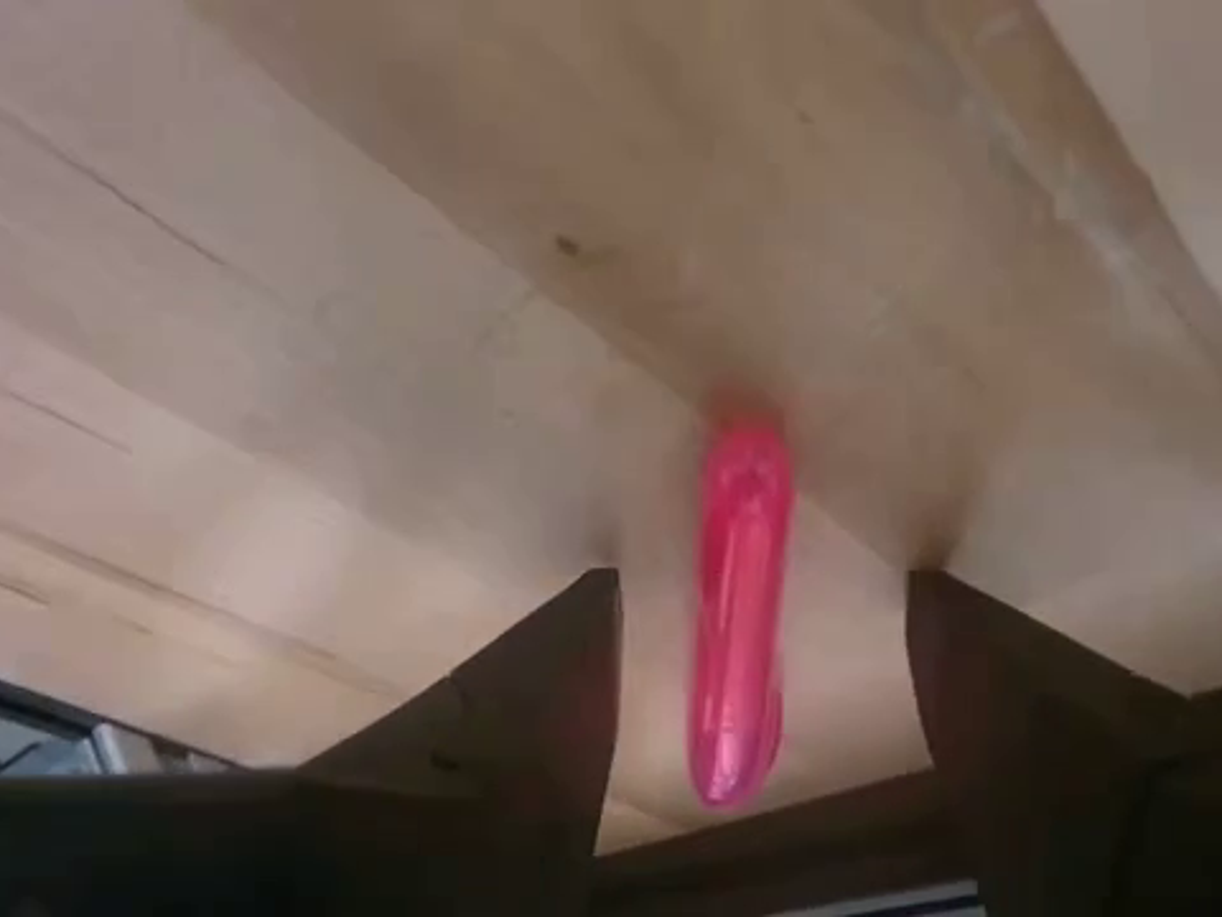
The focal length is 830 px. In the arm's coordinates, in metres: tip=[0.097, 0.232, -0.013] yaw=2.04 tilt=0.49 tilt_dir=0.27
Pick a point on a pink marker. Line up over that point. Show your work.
Pink marker: at (739, 612)
Where the gripper would land: (775, 604)
Gap right in the picture ≈ -0.004 m
Gap up in the picture ≈ 0.007 m
Picture right, in the arm's axes = (cos(yaw), sin(yaw)) = (cos(2.04), sin(2.04)) = (-0.452, 0.892)
Picture up, in the arm's axes = (-sin(yaw), cos(yaw)) = (-0.892, -0.452)
Move = gap right · picture right + gap up · picture up = -0.004 · (-0.452, 0.892) + 0.007 · (-0.892, -0.452) = (-0.004, -0.007) m
New position = tip + move = (0.097, 0.232) + (-0.004, -0.007) = (0.093, 0.225) m
Length of the move = √((-0.004)² + (-0.007)²) = 0.008 m
Lined up before the move (within 0.02 m)? 0.008 < 0.02, so yes
